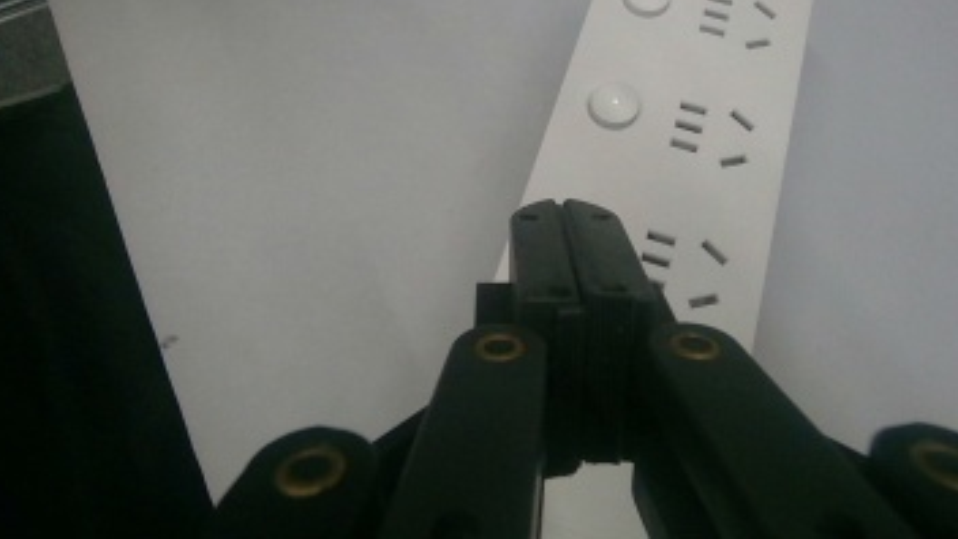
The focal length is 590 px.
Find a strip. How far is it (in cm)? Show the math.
Position in the image: (689, 61)
Opposite edges: (557, 103), (785, 157)
Apparent size = sqrt((785 - 557)**2 + (157 - 103)**2) = 234 px
Real size ~ 6.6 cm
Distance = focal length * real size / apparent size = 590 * 6.6 / 234 = 16.6 cm
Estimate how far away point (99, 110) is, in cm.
20.9
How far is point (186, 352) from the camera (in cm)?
17.8
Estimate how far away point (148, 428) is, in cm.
18.0
